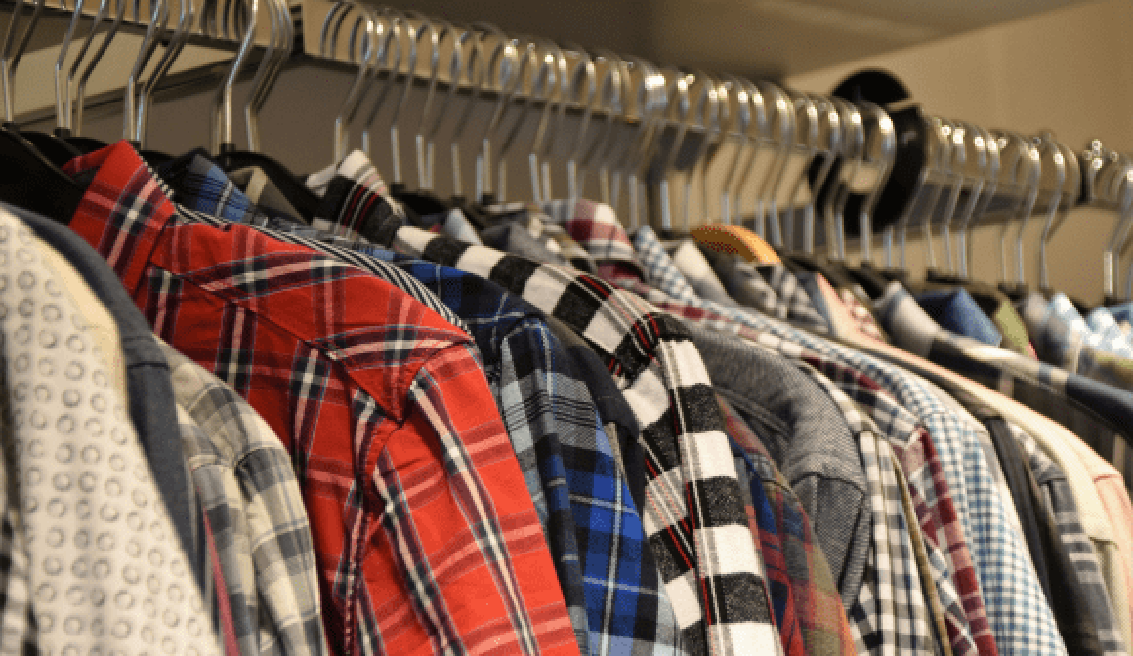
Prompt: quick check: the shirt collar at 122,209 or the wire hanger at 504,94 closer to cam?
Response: the shirt collar

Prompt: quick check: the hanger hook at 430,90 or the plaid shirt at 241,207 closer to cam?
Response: the plaid shirt

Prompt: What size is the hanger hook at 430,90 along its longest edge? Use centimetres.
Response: ~9.8 cm

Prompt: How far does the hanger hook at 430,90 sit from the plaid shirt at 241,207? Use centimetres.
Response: ~23.6 cm

